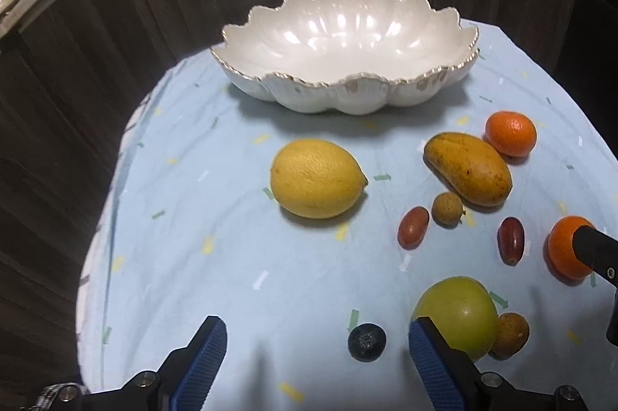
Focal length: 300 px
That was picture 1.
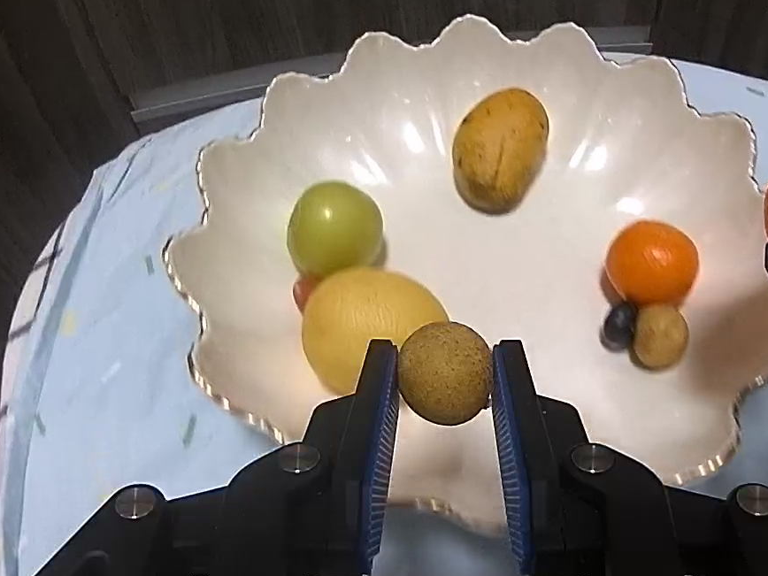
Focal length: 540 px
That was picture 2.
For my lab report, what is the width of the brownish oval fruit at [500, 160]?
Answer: 5.2 cm
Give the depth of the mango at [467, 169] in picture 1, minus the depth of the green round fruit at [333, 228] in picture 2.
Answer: -6.5 cm
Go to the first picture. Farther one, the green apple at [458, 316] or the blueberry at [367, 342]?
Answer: The blueberry
